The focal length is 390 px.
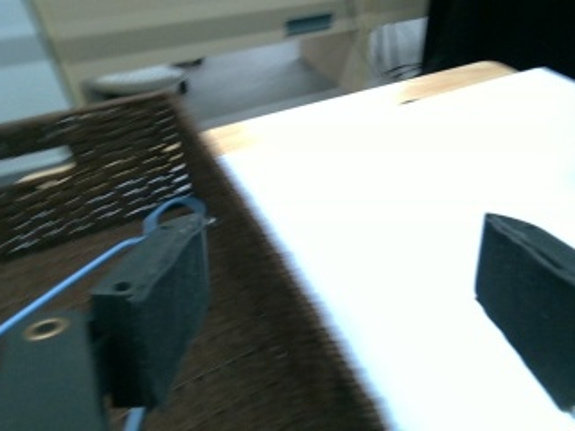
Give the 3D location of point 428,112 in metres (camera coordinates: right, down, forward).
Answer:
(0.196, -0.143, 0.531)

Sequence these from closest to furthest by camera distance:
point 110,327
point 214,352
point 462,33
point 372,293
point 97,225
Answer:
1. point 110,327
2. point 214,352
3. point 372,293
4. point 97,225
5. point 462,33

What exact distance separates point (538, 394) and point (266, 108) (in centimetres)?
156.7

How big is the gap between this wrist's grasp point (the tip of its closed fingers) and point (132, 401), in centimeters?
6.5

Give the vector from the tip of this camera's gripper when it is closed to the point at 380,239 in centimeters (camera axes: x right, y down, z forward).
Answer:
(7.1, 1.6, 24.5)

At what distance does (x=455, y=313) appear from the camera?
0.981 ft

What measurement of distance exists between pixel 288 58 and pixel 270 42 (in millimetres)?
647

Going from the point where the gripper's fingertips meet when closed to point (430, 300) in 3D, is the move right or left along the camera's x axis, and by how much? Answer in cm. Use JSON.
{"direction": "right", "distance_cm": 10.0}

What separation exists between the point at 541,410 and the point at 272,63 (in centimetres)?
202.8

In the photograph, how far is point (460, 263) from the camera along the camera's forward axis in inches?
13.22

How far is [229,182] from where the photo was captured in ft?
0.763

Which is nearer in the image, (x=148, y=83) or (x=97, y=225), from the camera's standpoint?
(x=97, y=225)

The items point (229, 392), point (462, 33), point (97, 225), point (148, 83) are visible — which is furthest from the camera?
point (148, 83)

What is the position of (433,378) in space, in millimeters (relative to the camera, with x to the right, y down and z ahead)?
(100, 111, 262)

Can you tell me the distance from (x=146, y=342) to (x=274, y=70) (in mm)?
2037

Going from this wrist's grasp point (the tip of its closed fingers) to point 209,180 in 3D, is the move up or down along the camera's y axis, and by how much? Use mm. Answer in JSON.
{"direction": "up", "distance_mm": 32}

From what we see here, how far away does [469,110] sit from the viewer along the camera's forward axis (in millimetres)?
537

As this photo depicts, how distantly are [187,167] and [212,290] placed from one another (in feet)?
0.370

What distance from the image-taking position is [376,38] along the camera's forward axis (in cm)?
167.2

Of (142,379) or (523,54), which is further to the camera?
(523,54)

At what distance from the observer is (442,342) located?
281 mm

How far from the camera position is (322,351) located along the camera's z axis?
0.584 feet

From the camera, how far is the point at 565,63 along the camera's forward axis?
0.986 meters

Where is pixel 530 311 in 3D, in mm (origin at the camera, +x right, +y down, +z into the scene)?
(50, 20, 78)

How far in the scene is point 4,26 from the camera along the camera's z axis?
42.00 inches

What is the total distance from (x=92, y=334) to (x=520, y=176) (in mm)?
467

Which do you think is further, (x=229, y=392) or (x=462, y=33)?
(x=462, y=33)
